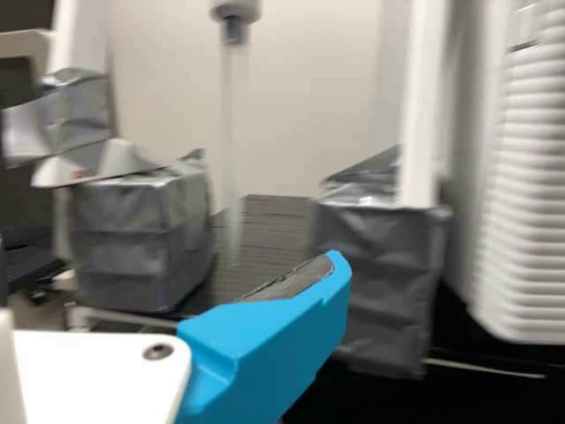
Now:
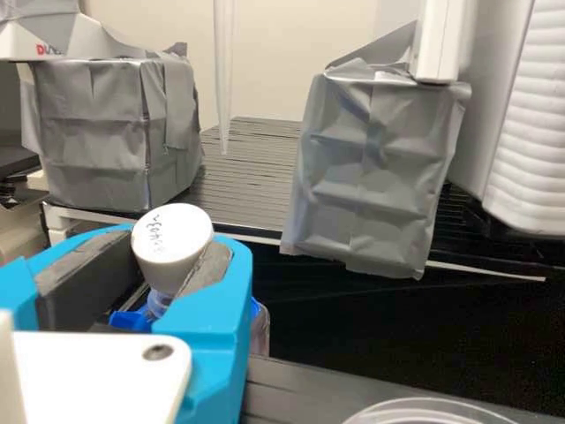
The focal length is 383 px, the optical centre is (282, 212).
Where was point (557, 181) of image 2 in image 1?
[531, 297]
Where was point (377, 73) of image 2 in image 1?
[368, 197]
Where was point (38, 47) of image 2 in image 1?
[75, 173]
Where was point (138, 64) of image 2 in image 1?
[162, 185]
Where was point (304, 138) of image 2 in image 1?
[304, 251]
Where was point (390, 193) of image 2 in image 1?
[385, 300]
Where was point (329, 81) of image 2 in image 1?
[326, 206]
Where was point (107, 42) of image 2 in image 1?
[133, 160]
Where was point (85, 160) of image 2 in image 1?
[110, 266]
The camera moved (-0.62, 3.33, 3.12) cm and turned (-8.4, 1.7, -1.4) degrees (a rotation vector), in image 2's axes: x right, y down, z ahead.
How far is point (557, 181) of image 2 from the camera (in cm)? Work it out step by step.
In image 1: (531, 297)
Lens distortion: small
With the camera's turn undone = (531, 297) rotated by (8.4, -1.7, 1.4) degrees = (509, 244)
Disparity in y = 244 − 181 = 63 px
Pixels from centre = 244 − 212 = 32 px
Depth = (focal length × move down − pixels from centre × move ahead) ÷ disparity = (383 × 3.33 − 32 × 3.12) ÷ 63 = (1275.39 − 99.84) ÷ 63 = 1175.55 ÷ 63 = 18.7 cm
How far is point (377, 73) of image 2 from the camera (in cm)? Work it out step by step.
In image 1: (368, 197)
Lens distortion: small
With the camera's turn undone = (368, 197) rotated by (8.4, -1.7, 1.4) degrees = (358, 142)
Disparity in y = 142 − 73 = 69 px
Pixels from centre = 142 − 212 = -70 px
Depth = (focal length × move down − pixels from centre × move ahead) ÷ disparity = (383 × 3.33 − (-70) × 3.12) ÷ 69 = (1275.39 − (-218.4)) ÷ 69 = 1493.79 ÷ 69 = 21.6 cm
